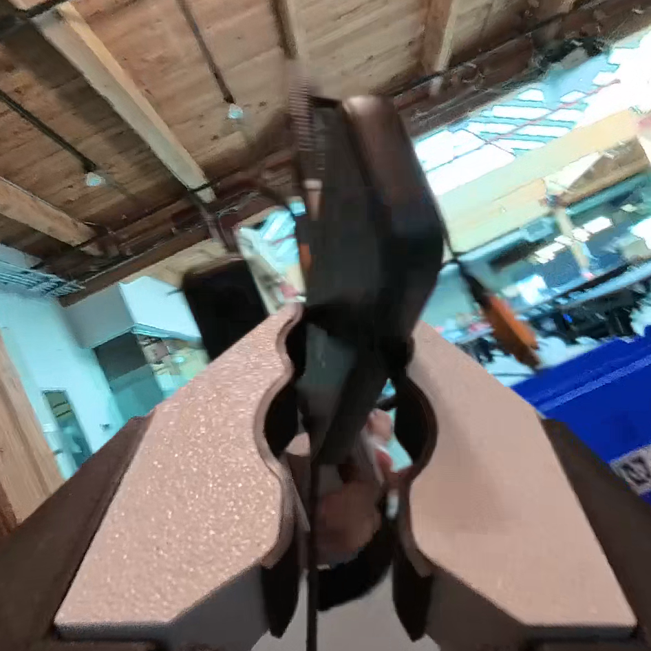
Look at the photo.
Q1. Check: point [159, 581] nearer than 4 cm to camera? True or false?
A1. false

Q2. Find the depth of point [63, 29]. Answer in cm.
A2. I'd say 303 cm.

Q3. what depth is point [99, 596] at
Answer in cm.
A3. Estimated at 7 cm.

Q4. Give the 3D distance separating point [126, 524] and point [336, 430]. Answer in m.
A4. Around 0.07 m.

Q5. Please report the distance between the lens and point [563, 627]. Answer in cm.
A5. About 6 cm from the camera.

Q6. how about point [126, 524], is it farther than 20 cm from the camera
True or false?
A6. false

